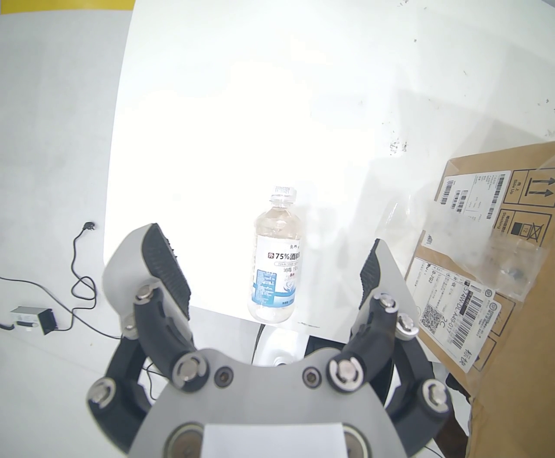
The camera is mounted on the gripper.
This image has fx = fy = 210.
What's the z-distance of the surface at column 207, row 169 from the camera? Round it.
31 cm
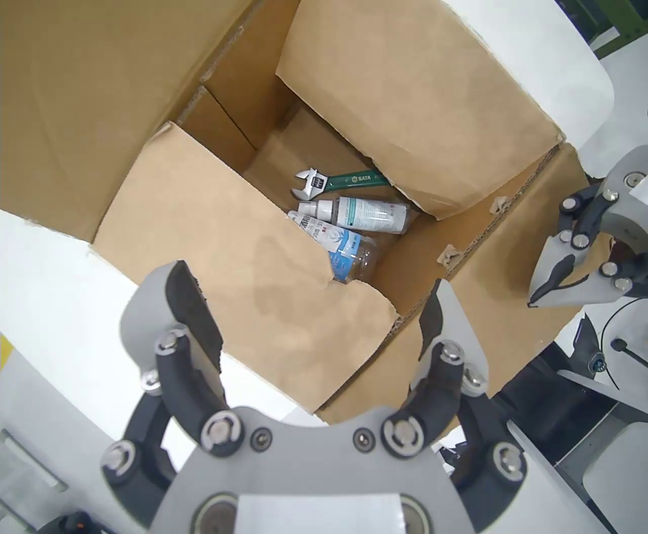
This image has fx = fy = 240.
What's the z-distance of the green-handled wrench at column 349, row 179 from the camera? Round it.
32 cm
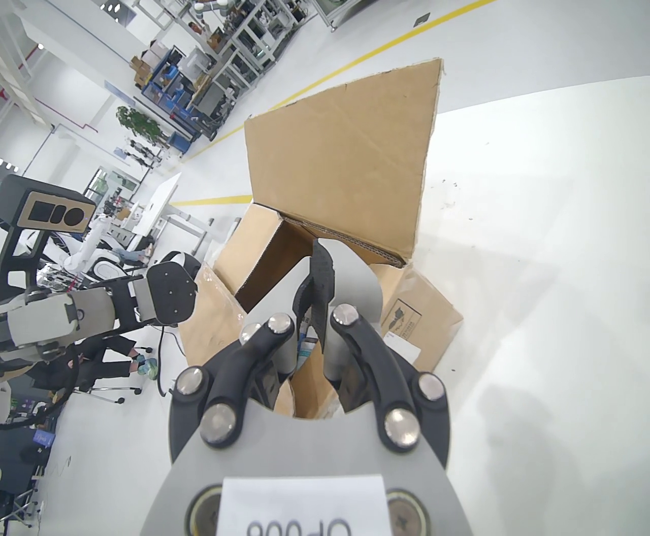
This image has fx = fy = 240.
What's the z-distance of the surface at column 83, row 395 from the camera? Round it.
300 cm
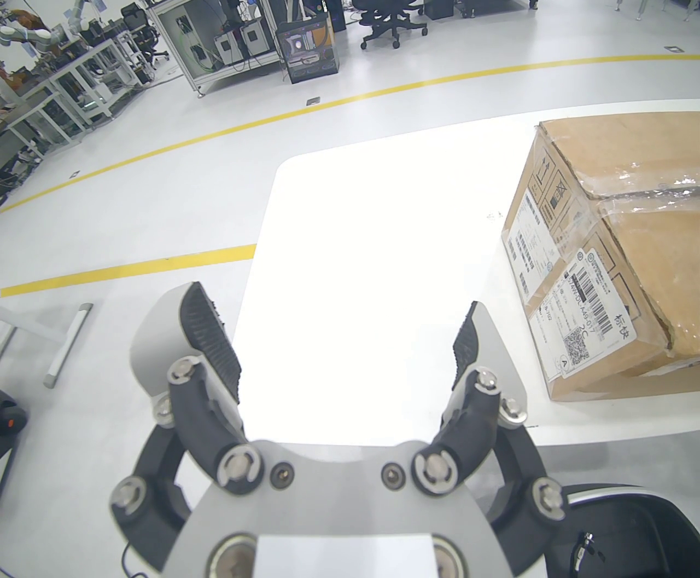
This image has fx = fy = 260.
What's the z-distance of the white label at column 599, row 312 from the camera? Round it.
19 cm
